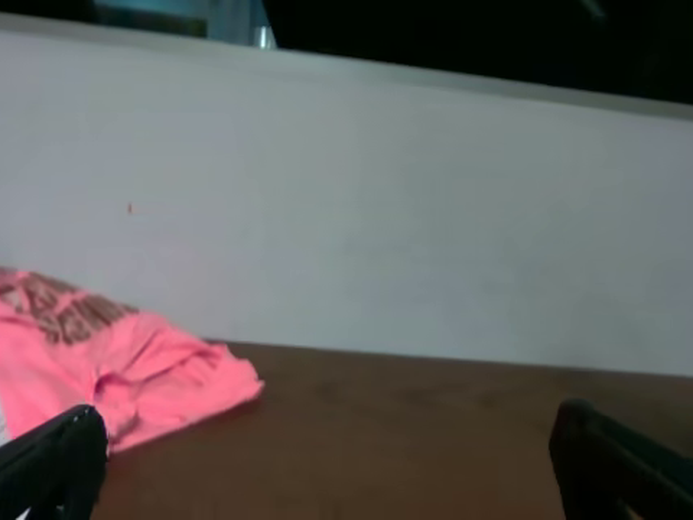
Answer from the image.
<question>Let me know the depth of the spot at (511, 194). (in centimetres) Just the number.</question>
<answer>61.7</answer>
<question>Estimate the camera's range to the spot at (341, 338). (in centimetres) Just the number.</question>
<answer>64.6</answer>
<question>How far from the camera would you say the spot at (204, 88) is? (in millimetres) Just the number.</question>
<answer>537</answer>
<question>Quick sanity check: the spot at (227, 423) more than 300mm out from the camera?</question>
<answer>yes</answer>
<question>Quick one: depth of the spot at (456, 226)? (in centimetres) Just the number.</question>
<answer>62.0</answer>
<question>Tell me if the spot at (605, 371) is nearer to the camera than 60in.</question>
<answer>yes</answer>
